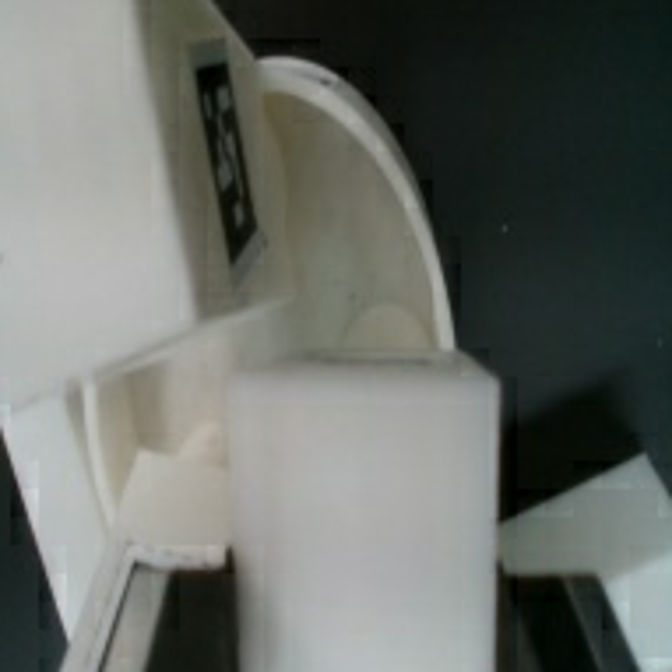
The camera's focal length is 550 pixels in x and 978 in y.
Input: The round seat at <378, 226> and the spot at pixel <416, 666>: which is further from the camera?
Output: the round seat at <378, 226>
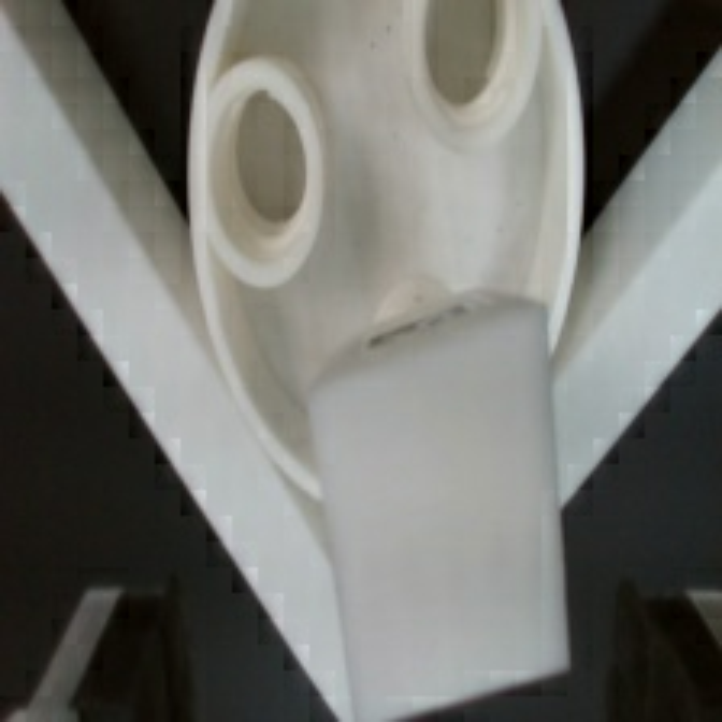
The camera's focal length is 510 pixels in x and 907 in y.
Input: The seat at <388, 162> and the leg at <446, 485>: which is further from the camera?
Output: the seat
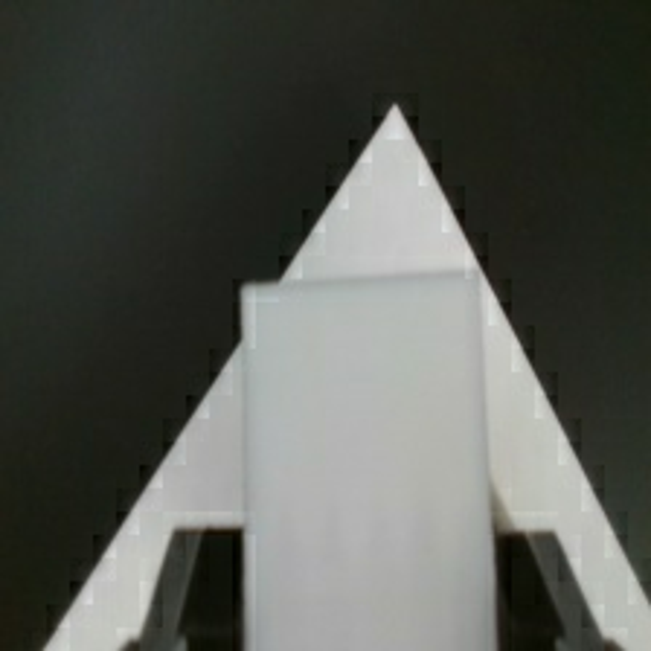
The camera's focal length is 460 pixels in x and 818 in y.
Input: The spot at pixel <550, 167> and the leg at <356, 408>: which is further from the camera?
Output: the spot at pixel <550, 167>
